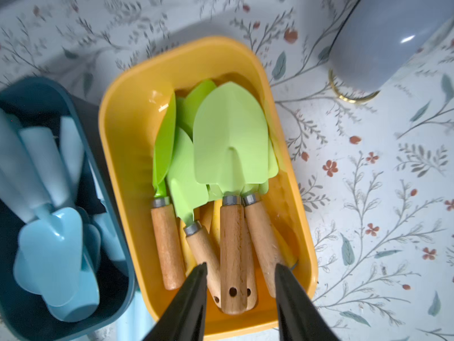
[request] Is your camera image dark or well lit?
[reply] Well lit
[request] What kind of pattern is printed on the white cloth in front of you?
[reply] Flowers and leafy sprigs
[request] Quick sanity check: is the yellow box at pixel (x=126, y=133) closer than 7 cm to the end effector tips? Reply YES or NO.
[reply] NO
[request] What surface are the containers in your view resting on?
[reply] They are resting on a surface with a white, patterned covering.
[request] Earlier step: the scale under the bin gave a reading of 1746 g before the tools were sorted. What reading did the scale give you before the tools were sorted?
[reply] The scale gave a reading of 1746 g.
